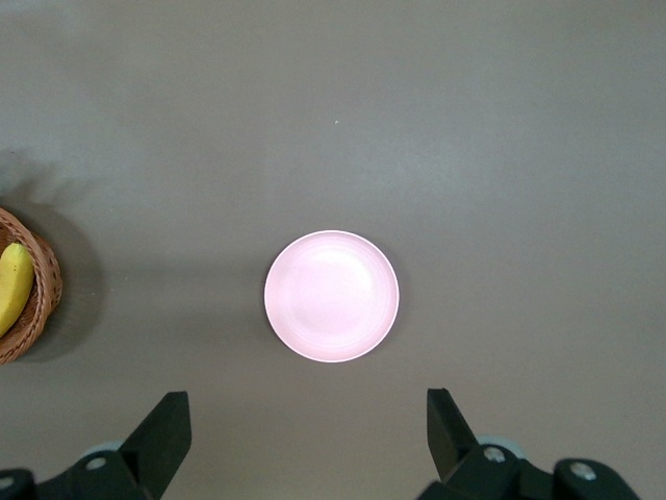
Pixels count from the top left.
Using depth, how far is the spot at pixel (424, 422) from the spot at pixel (3, 179) (inches)? Leave out the unit.
29
Distance from camera to the spot at pixel (541, 370): does it exceed 10 inches? Write 1 for yes and 0 for no.
1
Is the spot at pixel (3, 179) more distant from the camera than 40 inches? Write 1 for yes and 0 for no.
0
Checking: how far is the spot at pixel (424, 422) from my camera right now (inches)? Leave out the unit.
25
Find the distance between the spot at pixel (76, 316) and the camera. [inches] Leave out the unit.
24
